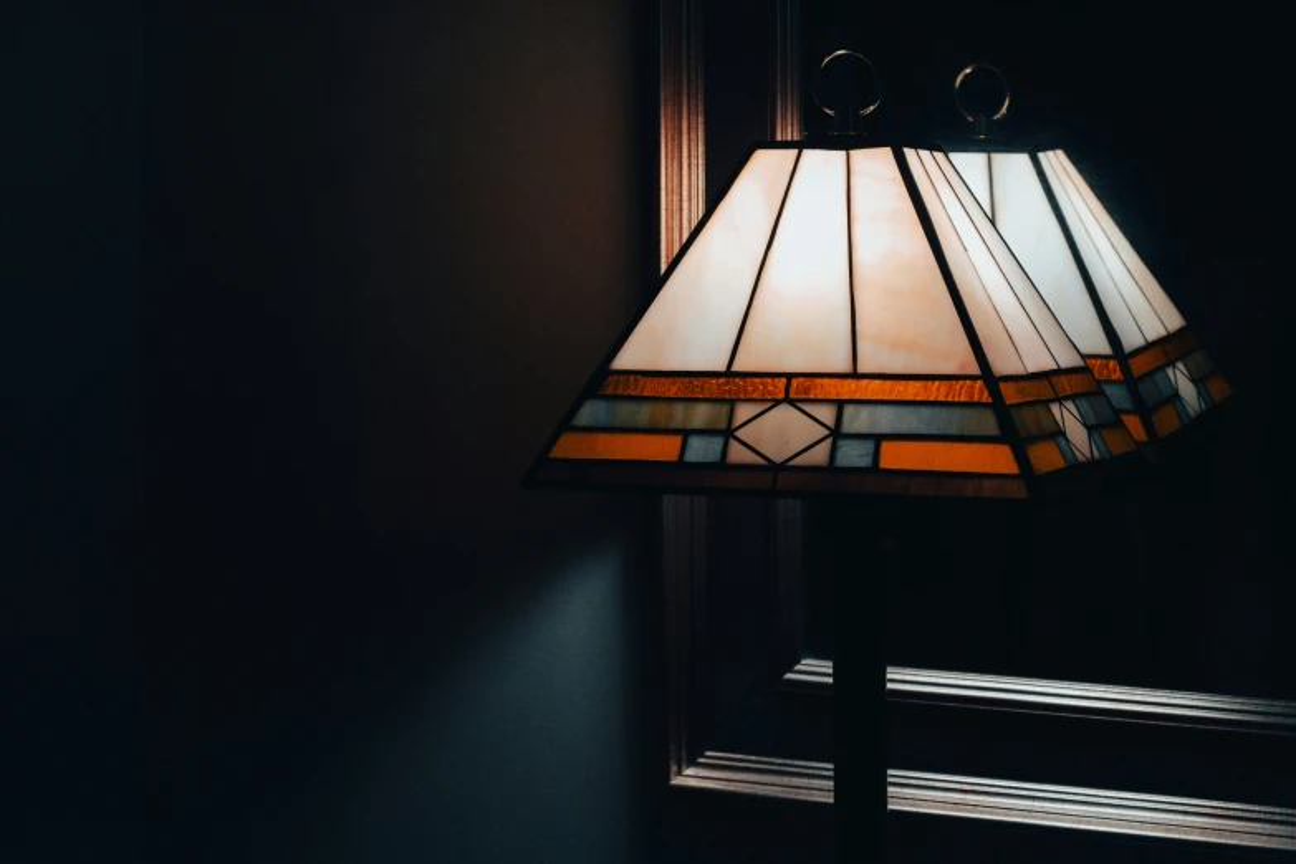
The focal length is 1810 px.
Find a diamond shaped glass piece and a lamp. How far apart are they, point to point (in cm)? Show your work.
Diamond shaped glass piece: at (780, 432), depth ≈ 113.9 cm
Lamp: at (841, 346), depth ≈ 114.6 cm
Gap across the image ≈ 6.7 cm
Depth gap = 114.6 − 113.9 = 0.7 cm
Total distance = √(gap across the image² + depth gap²) = √(6.7² + 0.7²) = 6.7 cm
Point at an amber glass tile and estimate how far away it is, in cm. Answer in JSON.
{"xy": [891, 389], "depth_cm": 112.4}
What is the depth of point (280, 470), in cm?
123.0
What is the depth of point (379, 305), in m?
1.340
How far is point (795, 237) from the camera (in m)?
1.203
